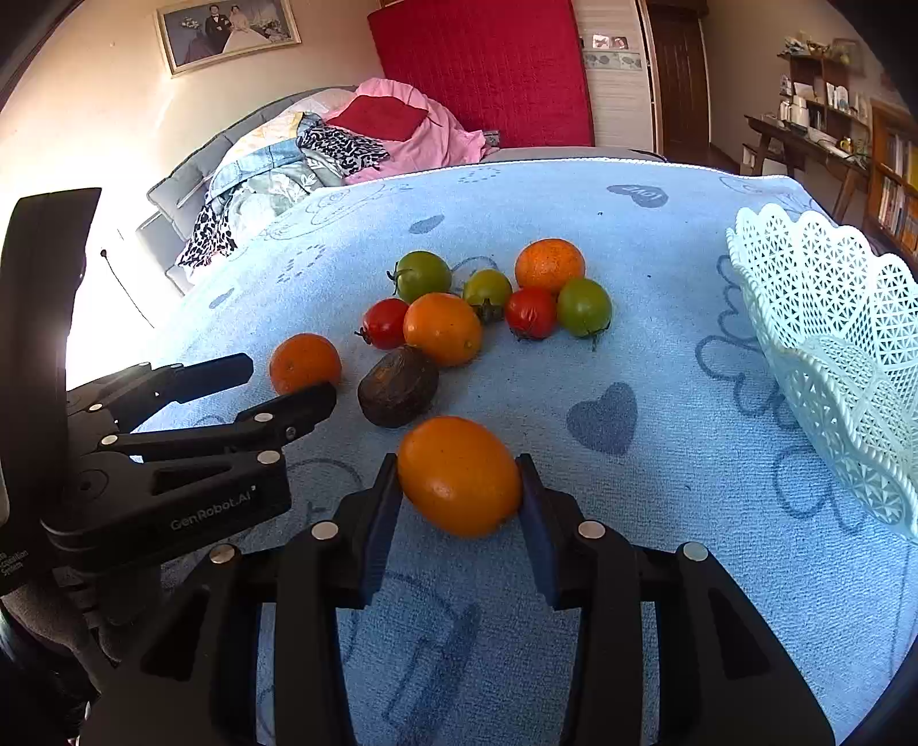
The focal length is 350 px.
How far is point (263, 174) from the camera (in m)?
0.887
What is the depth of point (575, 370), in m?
0.160
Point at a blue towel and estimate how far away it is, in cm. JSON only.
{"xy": [698, 478], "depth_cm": 10.9}
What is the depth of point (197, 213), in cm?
122.7
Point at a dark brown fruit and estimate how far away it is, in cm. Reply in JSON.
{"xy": [397, 386], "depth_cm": 14.6}
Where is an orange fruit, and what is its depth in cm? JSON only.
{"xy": [459, 477], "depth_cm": 9.9}
